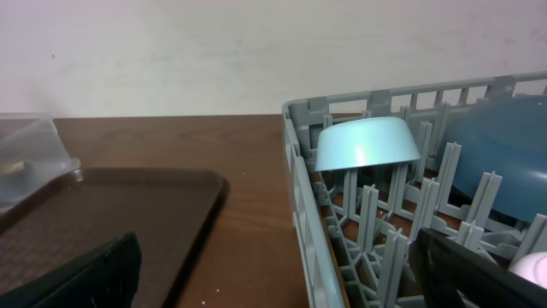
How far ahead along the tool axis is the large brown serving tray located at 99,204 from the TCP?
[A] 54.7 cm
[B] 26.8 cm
B

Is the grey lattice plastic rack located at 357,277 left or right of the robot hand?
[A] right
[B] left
A

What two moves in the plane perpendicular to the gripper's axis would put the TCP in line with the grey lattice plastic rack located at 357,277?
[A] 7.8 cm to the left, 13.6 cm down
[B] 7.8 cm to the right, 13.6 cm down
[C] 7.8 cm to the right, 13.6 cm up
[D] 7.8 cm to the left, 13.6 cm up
B

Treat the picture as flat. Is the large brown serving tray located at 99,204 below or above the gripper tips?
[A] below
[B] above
B

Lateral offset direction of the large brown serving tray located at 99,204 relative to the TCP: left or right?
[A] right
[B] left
B

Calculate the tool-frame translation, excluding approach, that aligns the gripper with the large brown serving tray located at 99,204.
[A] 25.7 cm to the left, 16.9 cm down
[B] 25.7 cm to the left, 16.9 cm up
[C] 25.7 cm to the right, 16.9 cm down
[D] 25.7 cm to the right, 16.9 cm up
A

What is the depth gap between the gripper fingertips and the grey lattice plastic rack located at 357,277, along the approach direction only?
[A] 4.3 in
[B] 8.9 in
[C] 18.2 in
A

